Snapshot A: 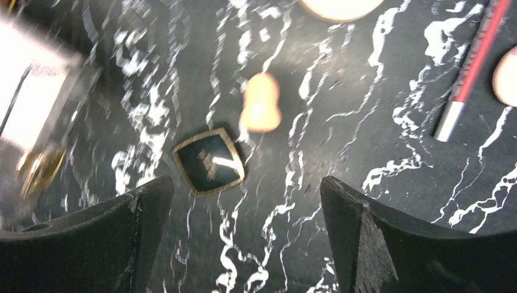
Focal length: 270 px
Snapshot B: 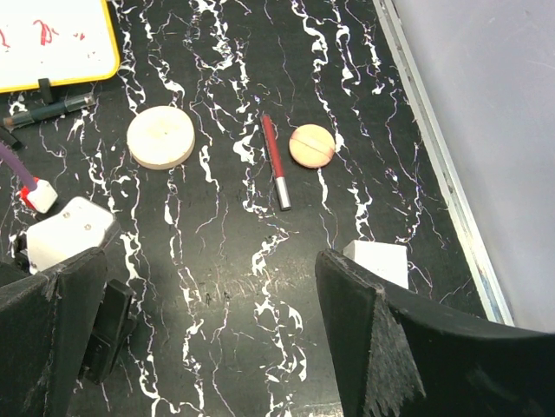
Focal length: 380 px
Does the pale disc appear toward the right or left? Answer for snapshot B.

Left

